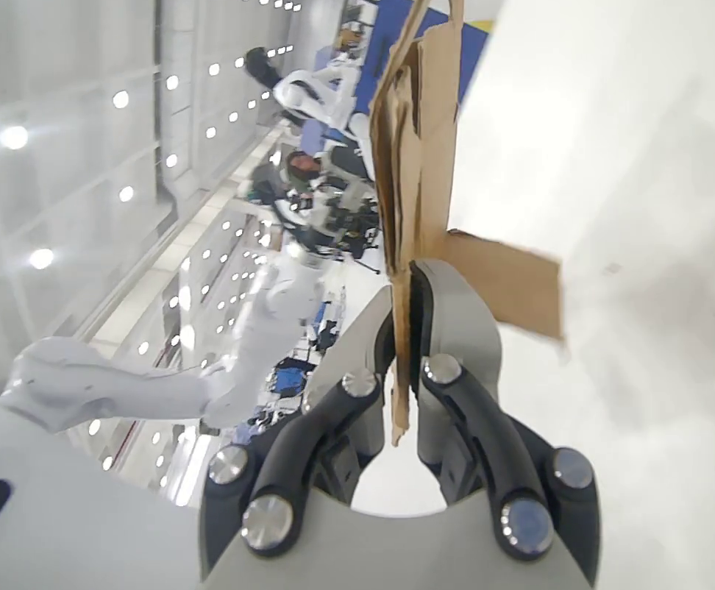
Input: Please tell me the depth of point 702,389 as seen from the camera.
(A) 0.077m (B) 0.159m (C) 0.037m
Output: B
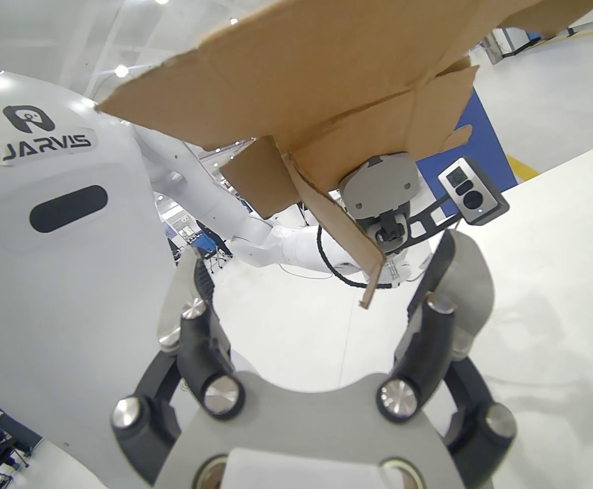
Input: Please tell me the depth of point 85,41 as seen from the camera.
(A) 2.157m (B) 3.190m (C) 1.458m
Output: B
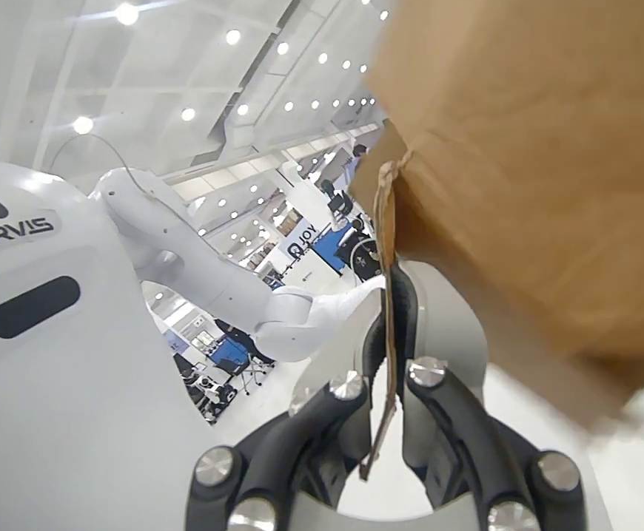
Input: Please tell me the depth of point 173,66 as seen from the camera.
(A) 10.297m (B) 5.074m (C) 20.898m
Output: B
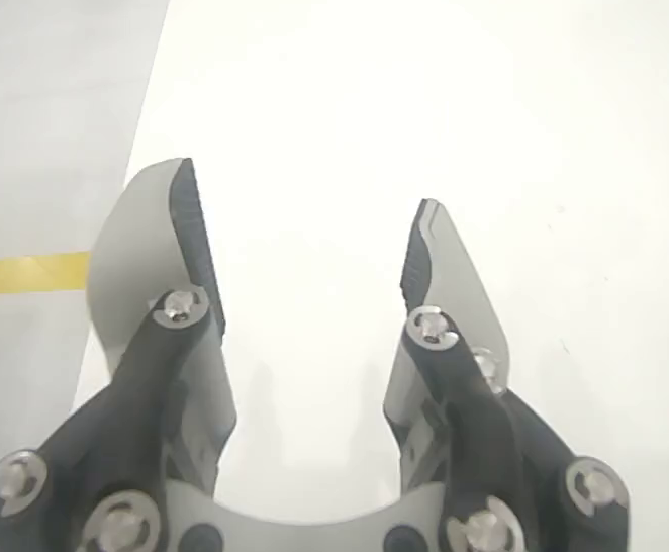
Input: Please tell me the depth of point 455,258 as seen from the camera.
(A) 0.249m (B) 0.117m
Output: B
